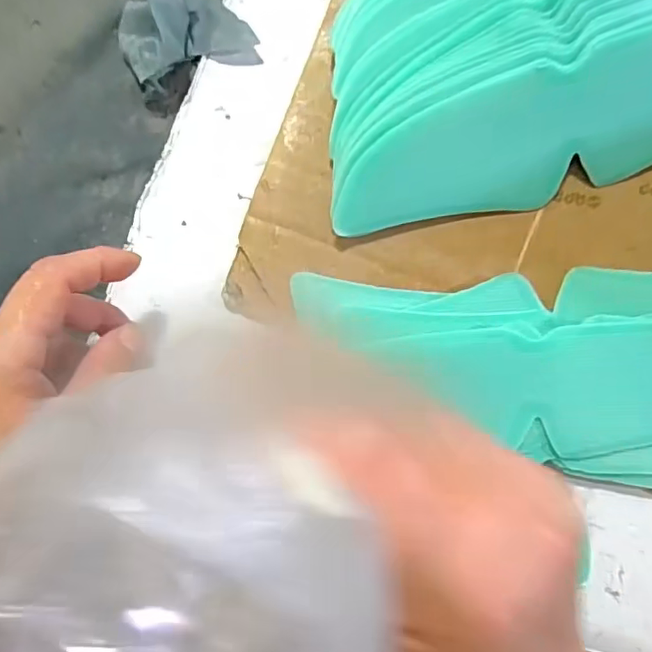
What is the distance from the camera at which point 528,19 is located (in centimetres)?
26.8

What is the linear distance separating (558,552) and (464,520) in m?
0.029

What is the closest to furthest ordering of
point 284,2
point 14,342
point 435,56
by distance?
point 14,342, point 435,56, point 284,2

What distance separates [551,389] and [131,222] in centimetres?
23.2

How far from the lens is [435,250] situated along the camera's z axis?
28.7 cm

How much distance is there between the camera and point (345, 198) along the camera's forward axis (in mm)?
267

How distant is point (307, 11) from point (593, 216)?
0.188 m

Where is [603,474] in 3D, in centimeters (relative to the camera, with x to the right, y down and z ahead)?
(13.5, 7.6, 28.2)

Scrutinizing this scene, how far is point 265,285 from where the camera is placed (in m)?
0.278

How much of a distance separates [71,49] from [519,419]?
30.9 cm

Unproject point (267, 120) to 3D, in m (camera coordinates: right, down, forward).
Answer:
(-0.035, -0.111, 0.292)

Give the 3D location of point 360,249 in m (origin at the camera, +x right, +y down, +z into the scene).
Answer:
(0.015, -0.039, 0.282)

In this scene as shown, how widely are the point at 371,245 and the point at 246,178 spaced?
7.8cm

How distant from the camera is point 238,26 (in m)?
0.286

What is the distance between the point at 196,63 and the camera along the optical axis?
291 mm

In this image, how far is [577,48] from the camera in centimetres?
27.1

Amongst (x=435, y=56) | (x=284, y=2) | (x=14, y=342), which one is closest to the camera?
(x=14, y=342)

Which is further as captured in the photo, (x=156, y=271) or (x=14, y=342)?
(x=156, y=271)

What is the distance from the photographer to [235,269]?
0.279 meters

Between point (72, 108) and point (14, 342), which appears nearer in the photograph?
point (14, 342)

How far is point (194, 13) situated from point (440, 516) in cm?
28.6

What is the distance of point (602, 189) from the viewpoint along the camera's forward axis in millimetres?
299
